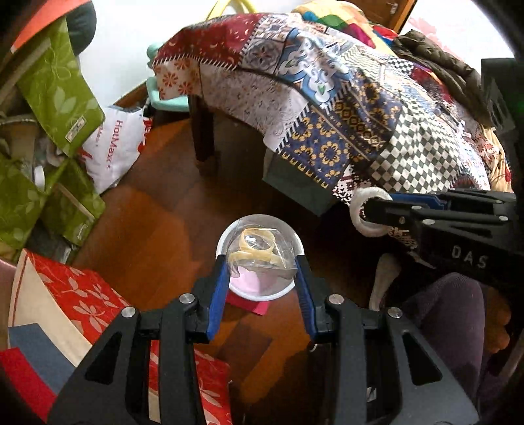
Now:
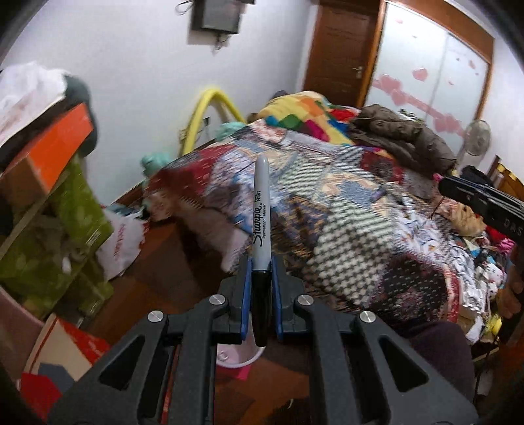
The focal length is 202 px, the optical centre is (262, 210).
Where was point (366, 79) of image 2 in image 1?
[403, 15]
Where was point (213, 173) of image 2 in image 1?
[258, 27]
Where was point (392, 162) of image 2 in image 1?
[441, 87]
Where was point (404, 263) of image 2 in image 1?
[469, 188]
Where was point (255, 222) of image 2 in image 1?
moved
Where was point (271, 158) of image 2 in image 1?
[322, 37]
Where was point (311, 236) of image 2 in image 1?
[387, 121]
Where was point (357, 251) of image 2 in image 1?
[428, 158]
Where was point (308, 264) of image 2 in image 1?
[382, 157]
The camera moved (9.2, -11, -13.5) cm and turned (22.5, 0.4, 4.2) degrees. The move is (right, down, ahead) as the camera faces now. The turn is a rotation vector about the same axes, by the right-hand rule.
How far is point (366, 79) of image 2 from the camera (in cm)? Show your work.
In image 1: (403, 15)
Lens distortion: too large to triangulate
Depth ~ 169.1 cm
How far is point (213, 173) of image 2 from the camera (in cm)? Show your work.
In image 1: (258, 27)
Lens distortion: too large to triangulate
Depth ~ 48.4 cm
